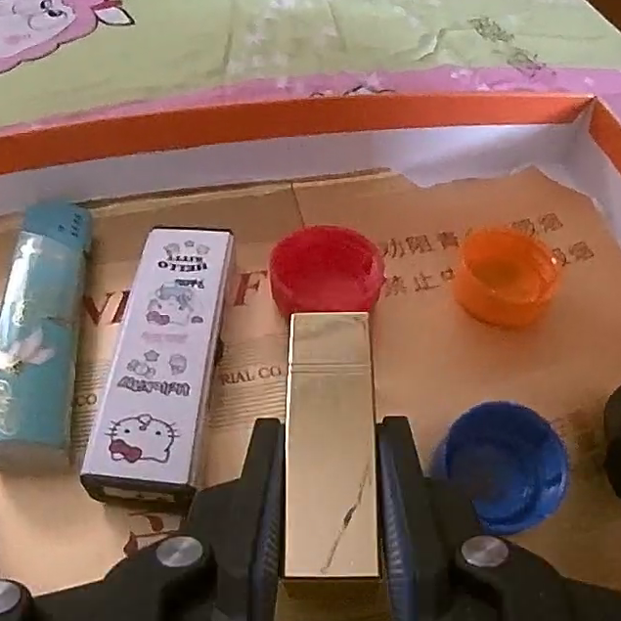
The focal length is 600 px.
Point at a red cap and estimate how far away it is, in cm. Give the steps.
Position in the image: (327, 270)
Opposite edges: (268, 272), (383, 267)
Apparent span = sqrt((383 - 268)^2 + (272 - 267)^2) = 115 px
Real span: about 3.0 cm
Distance = focal length * real span / apparent span = 600 * 3.0 / 115 = 15.7 cm
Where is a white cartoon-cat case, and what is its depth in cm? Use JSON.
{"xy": [160, 371], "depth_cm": 13.1}
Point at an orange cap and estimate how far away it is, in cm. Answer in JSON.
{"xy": [510, 275], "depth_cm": 16.8}
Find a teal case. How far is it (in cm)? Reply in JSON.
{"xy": [38, 341], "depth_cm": 13.3}
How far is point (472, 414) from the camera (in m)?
0.129
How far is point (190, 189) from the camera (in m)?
0.187
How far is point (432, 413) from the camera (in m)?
0.146
